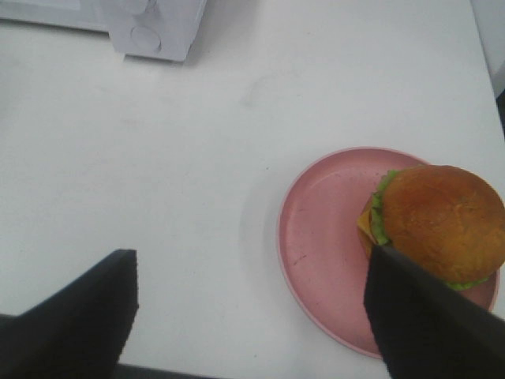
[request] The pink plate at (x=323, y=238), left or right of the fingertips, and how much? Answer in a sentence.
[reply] Compared with the fingertips, the pink plate at (x=323, y=238) sits off to the side by 0.078 meters right.
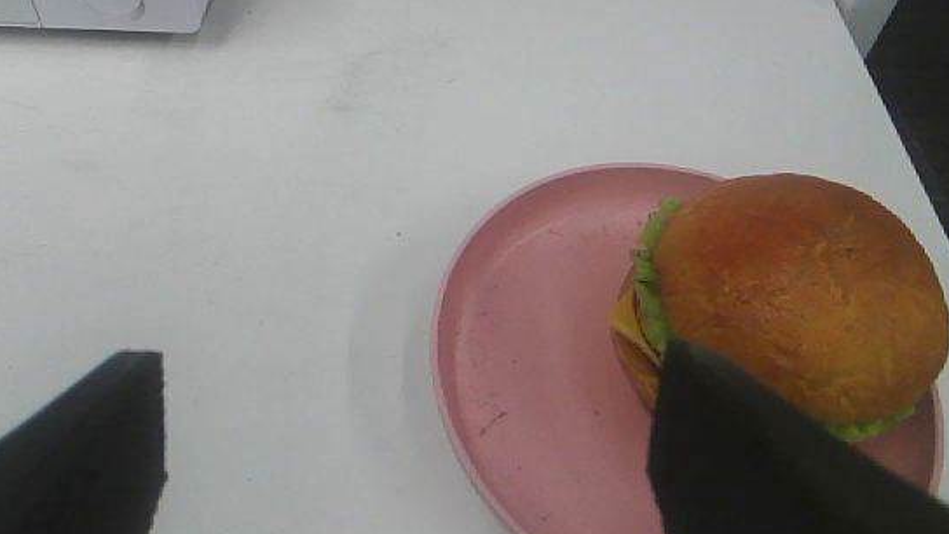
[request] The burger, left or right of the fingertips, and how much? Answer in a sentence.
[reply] Compared with the fingertips, the burger sits off to the side by 0.138 meters right.
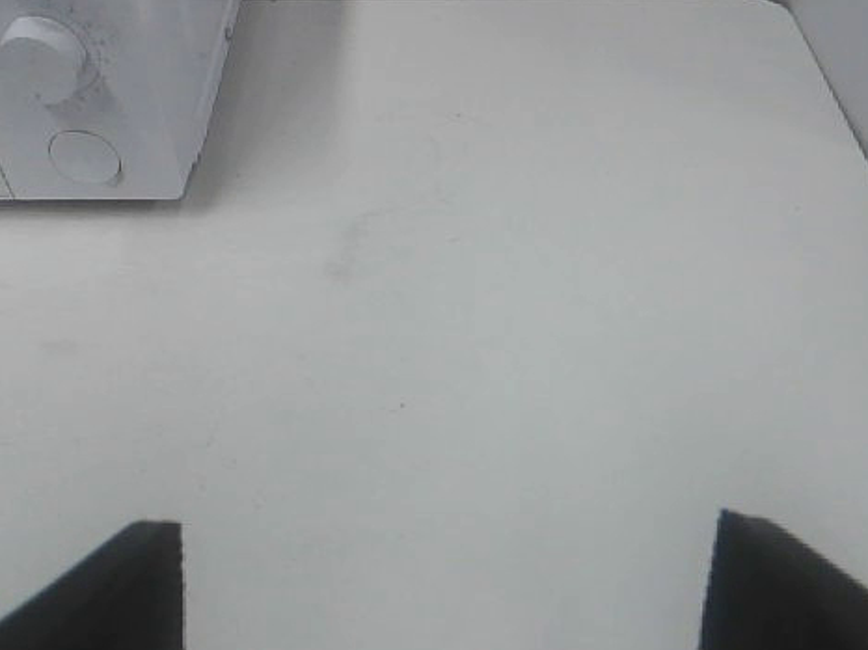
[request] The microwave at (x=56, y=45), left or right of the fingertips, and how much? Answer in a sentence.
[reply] Compared with the fingertips, the microwave at (x=56, y=45) sits off to the side by 0.170 meters left.
